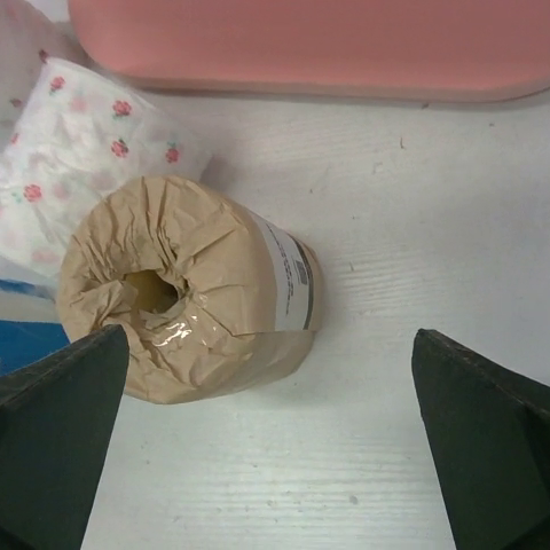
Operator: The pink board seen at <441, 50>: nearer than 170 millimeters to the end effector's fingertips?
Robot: No.
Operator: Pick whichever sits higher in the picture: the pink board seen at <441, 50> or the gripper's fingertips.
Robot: The pink board seen at <441, 50>.
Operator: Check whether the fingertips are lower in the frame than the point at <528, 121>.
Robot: Yes.
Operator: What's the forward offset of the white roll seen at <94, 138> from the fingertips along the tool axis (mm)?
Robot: About 147 millimeters.
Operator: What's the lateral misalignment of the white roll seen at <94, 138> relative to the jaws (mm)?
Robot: Left 96 millimeters.
